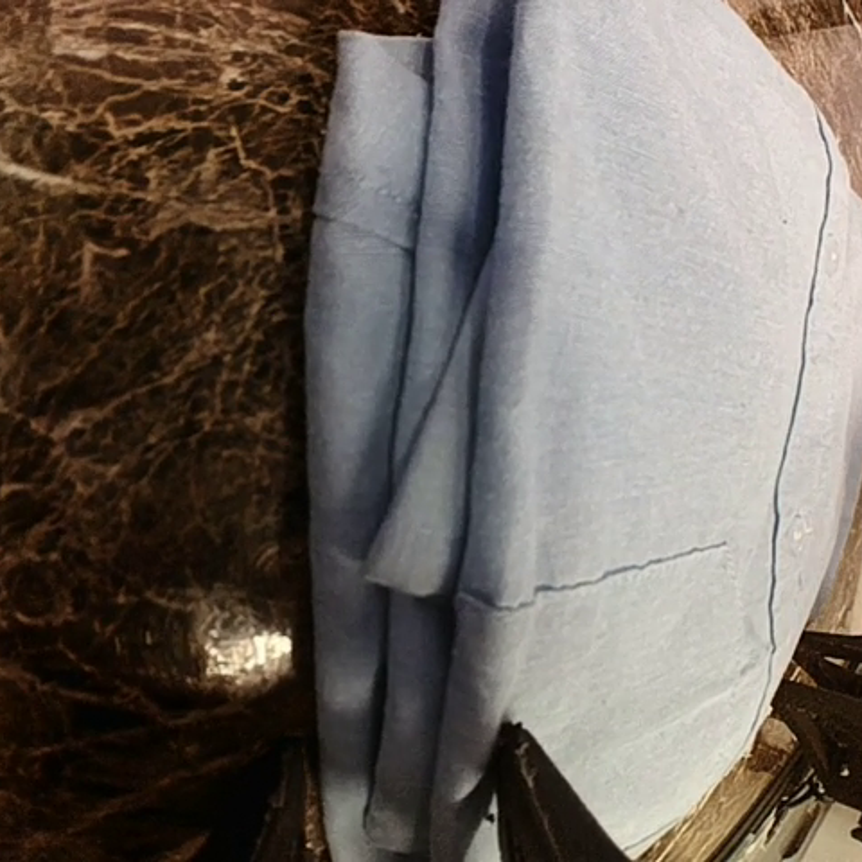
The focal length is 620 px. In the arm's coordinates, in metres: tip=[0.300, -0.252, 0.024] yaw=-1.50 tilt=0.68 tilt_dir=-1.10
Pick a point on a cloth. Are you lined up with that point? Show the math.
Cloth: at (593, 381)
Spot straight below the gripper: (403, 759)
Error right in the image ≈ 0.033 m
Error up in the image ≈ 0.061 m
Image right, in the arm's axes = (cos(yaw), sin(yaw)) = (cos(-1.50), sin(-1.50)) = (0.071, -0.997)
Image up, in the arm's axes = (-sin(yaw), cos(yaw)) = (0.997, 0.071)
Move = error right · image right + error up · image up = 0.033 · (0.071, -0.997) + 0.061 · (0.997, 0.071) = (0.063, -0.029) m
Target = tip + move = (0.300, -0.252) + (0.063, -0.029) = (0.363, -0.281) m
Length of the move = √(0.063² + (-0.029)²) = 0.069 m
Lined up (within 0.02 m)? 0.069 ≥ 0.02, so no
